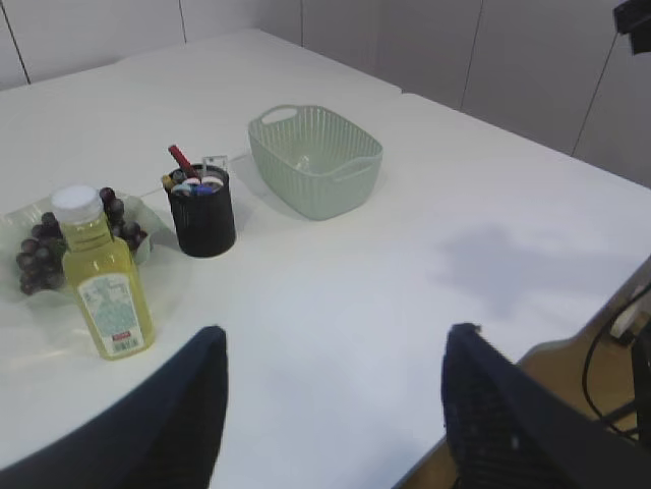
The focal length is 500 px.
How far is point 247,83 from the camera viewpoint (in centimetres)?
114.9

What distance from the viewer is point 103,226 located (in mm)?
468

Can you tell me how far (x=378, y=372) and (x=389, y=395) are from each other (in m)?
0.030

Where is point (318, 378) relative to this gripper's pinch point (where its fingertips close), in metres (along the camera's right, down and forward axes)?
(-0.010, 0.130, 0.418)

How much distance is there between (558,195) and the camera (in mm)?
821

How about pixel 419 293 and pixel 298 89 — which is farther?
pixel 298 89

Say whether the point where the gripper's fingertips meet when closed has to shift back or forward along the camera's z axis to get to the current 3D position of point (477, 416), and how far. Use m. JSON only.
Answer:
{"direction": "back", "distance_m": 0.024}

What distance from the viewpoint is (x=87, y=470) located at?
65mm

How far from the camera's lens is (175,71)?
1.194m

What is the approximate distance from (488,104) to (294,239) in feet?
3.702

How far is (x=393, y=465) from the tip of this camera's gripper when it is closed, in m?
0.400

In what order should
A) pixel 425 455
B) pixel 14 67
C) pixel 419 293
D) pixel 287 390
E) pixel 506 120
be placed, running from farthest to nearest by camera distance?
pixel 506 120 > pixel 14 67 > pixel 419 293 > pixel 287 390 > pixel 425 455

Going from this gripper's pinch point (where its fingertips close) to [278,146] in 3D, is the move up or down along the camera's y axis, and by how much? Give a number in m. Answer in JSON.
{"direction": "up", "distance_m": 0.173}

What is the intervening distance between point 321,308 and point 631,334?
133.8 centimetres

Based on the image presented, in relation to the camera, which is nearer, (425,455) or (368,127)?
(425,455)

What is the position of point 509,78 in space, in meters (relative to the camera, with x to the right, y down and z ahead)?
(0.549, -0.448, 1.513)

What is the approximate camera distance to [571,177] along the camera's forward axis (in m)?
0.863

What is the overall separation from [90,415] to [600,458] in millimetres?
536

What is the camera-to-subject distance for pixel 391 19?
5.707ft

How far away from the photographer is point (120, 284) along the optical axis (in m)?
0.493

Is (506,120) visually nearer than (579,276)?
No

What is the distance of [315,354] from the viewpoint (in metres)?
0.563

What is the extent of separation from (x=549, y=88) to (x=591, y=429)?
5.077 feet

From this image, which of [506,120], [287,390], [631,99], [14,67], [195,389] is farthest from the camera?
[506,120]

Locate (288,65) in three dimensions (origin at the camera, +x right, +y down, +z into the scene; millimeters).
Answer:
(-93, -399, 1234)

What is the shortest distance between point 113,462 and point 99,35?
4.398ft

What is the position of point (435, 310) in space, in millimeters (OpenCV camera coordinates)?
(135, 101, 618)
